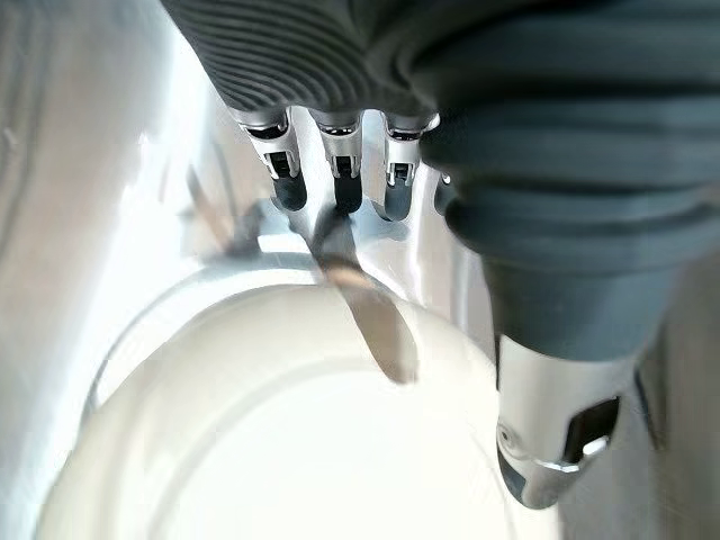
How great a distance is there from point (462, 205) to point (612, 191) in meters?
0.022

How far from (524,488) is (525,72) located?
0.296 feet

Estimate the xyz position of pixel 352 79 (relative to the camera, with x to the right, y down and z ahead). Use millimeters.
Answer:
(-3, -44, 74)

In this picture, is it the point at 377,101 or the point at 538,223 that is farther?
the point at 377,101

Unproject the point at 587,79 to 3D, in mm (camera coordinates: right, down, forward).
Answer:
(27, -26, 44)

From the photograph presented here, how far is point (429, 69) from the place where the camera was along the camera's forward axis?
54 millimetres

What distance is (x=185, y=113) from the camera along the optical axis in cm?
22.0

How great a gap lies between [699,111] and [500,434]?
0.239 feet

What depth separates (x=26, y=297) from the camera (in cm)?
18.3

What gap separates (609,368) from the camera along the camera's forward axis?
0.207 ft

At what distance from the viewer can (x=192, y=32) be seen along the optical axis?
7.2 cm

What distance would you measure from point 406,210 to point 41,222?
19.8 centimetres

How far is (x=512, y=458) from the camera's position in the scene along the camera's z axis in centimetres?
8.6

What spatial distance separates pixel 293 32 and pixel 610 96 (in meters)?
0.053

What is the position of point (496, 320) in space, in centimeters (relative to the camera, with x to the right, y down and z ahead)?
(2.6, 0.6, 7.2)

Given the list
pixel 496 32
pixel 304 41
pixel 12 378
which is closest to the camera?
pixel 496 32

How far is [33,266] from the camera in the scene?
187mm

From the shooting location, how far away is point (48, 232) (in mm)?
192

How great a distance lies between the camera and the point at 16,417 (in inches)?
6.79

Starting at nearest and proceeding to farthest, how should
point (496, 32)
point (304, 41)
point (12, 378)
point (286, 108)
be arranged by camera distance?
point (496, 32)
point (304, 41)
point (286, 108)
point (12, 378)

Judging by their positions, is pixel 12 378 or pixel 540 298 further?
pixel 12 378
